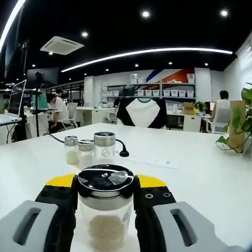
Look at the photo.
The image puts the spot at 87,99 at a depth of 210.0 inches.
Between the spot at 75,125 and the table seen at 25,173, the one more in the foreground is the table seen at 25,173.
Measured from the camera, the seasoning bottle seen at 105,213 is 3.4 inches away.
From where the picture was taken, the spot at 129,83 is about 210.2 inches away.
The distance between the lens and the spot at 155,117 is 43.2 inches.
